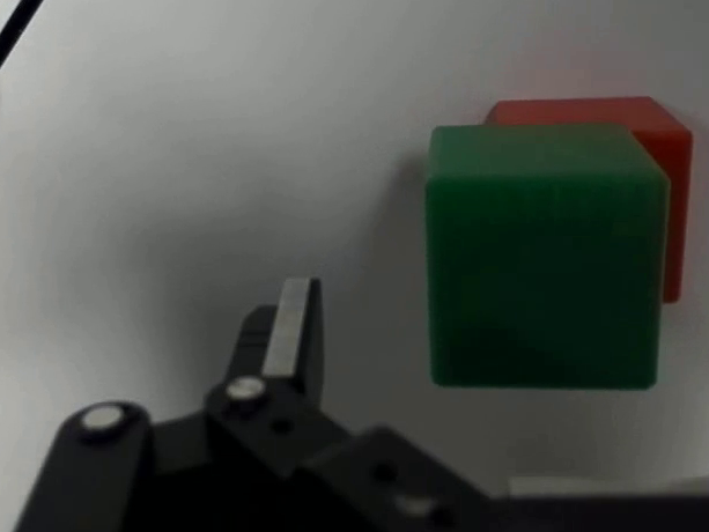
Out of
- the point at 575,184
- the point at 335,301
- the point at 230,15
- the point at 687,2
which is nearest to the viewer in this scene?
the point at 575,184

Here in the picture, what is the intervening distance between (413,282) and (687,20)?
0.123 metres

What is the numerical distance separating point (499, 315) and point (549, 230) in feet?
0.070

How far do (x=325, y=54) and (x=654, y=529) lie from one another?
19.9 centimetres

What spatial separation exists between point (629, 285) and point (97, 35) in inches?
7.53

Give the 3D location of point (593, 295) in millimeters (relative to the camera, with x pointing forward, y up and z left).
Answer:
(161, -6, -49)

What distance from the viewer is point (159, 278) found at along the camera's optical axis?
11.56 inches

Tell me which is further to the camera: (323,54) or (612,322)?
(323,54)

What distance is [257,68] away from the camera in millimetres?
257

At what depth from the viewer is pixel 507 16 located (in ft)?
0.786

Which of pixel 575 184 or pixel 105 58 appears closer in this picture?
pixel 575 184

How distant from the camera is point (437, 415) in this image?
0.300 meters

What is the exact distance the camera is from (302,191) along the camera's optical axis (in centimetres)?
27.2

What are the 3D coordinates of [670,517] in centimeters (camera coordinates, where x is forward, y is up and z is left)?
(8.4, -2.6, -3.3)

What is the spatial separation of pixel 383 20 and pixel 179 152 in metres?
0.084

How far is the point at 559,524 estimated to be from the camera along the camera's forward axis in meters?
0.083

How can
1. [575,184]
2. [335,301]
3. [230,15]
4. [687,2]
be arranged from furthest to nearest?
[335,301] → [230,15] → [687,2] → [575,184]

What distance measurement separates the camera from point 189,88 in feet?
0.864

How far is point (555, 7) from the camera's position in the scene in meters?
0.237

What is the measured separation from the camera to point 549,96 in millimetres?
248

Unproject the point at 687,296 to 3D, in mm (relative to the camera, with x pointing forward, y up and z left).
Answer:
(268, -10, -114)

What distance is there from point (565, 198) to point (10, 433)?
26.6cm
